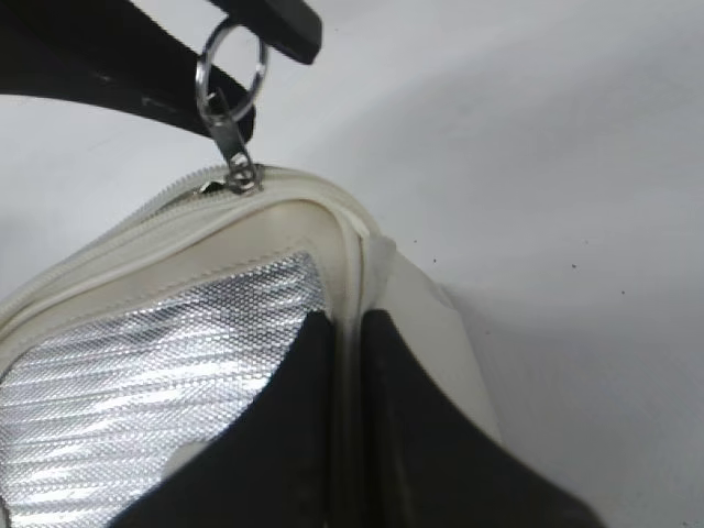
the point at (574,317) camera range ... 22.3 centimeters
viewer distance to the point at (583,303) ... 22.3 centimeters
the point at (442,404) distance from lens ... 8.2 centimeters
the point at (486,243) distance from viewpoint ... 24.8 centimeters
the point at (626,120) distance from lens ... 24.3 centimeters
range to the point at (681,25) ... 24.9 centimeters
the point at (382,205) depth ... 27.7 centimeters
